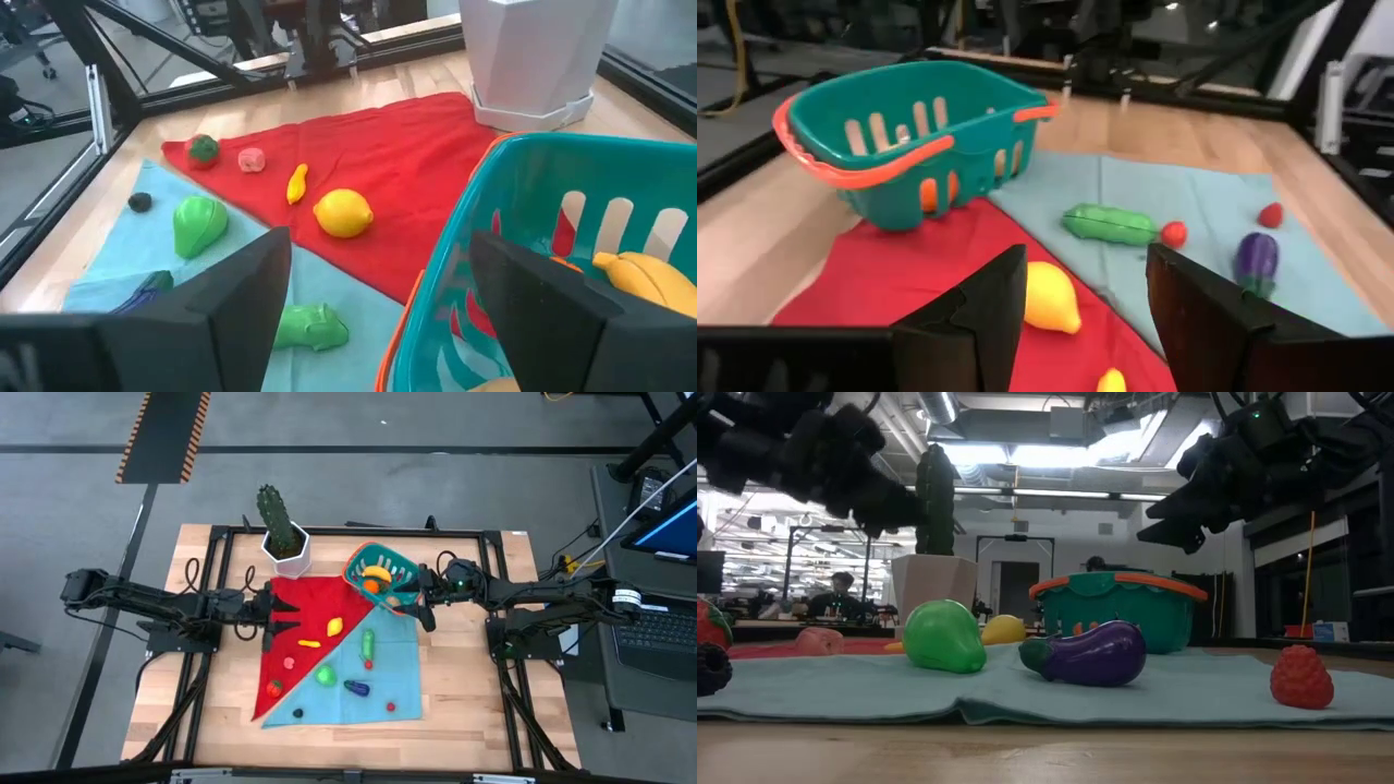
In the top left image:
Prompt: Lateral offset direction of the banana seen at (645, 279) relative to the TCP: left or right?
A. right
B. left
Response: A

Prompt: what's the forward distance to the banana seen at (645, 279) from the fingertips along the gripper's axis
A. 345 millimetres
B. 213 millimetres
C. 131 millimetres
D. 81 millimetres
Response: D

